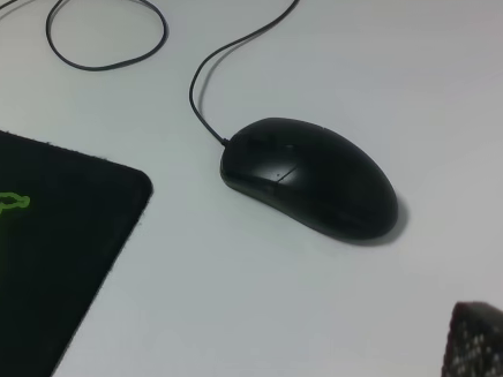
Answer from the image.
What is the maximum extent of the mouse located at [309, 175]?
112mm.
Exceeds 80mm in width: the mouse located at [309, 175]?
No.
